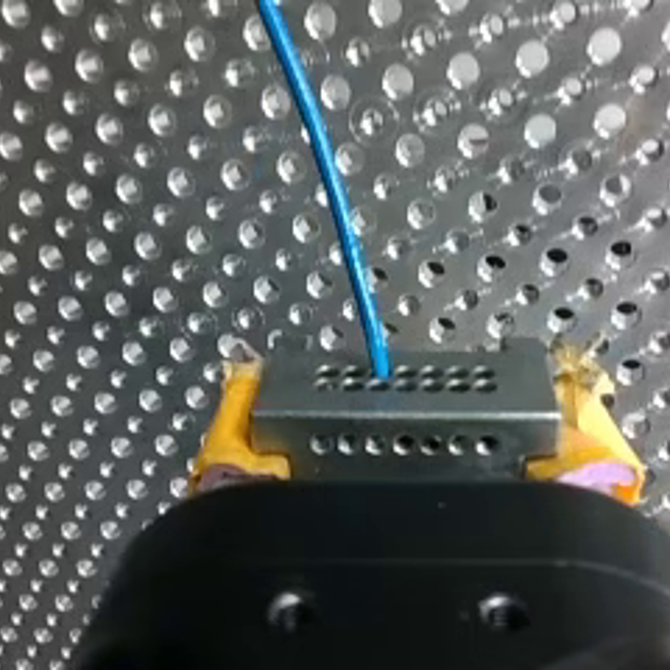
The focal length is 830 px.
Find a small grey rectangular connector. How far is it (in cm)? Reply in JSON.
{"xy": [448, 422], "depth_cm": 11.6}
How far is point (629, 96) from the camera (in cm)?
23.8
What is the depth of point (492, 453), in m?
0.118
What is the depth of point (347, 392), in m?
0.121
